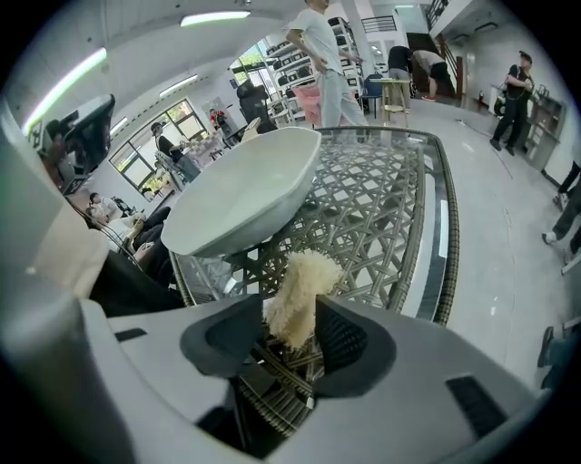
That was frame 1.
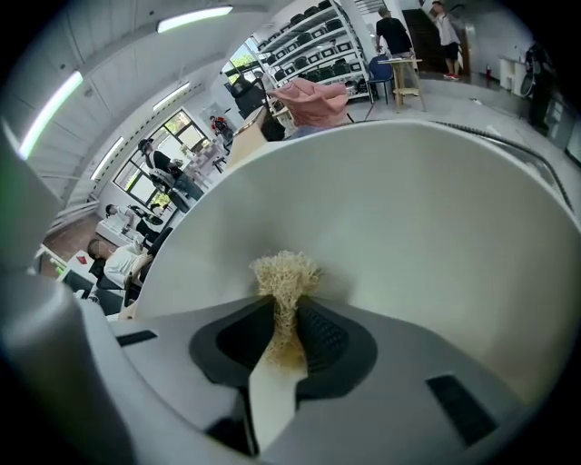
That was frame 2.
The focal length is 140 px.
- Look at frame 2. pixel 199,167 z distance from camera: 186 cm
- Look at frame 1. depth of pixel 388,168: 22 cm
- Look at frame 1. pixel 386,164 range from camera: 23 cm
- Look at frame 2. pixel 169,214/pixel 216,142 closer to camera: pixel 216,142
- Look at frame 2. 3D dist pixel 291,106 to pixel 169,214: 532 cm
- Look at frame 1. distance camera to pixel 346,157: 29 cm
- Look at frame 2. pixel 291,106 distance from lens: 123 cm
